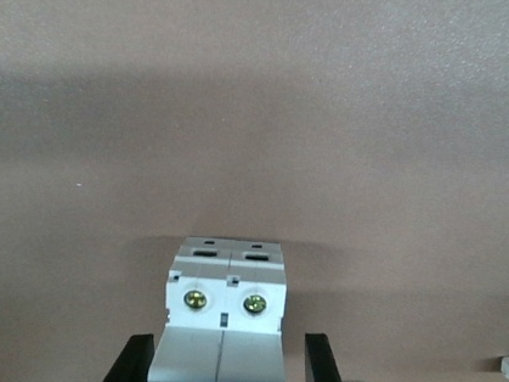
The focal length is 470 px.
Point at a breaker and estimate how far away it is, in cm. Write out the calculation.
Location: (216, 381)
Edge pixels: (154, 356), (282, 357)
Span in the image = √((282 − 154)² + (357 − 356)²) = 128 px
Physical span ≈ 3.4 cm
Depth = focal length × physical span ÷ span in the image = 470 × 3.4 ÷ 128 = 12.5 cm
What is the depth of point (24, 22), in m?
0.162
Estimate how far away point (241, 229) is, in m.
0.177
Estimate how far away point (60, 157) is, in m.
0.172
